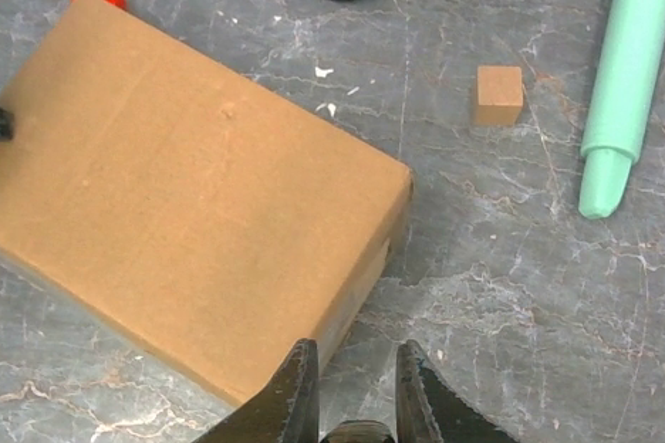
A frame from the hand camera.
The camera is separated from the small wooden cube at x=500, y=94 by 34.3 centimeters.
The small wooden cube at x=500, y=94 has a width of 2.8 centimeters.
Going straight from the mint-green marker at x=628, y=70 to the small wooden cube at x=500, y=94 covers 7.2 centimeters.
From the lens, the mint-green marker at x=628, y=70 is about 34.1 centimeters away.
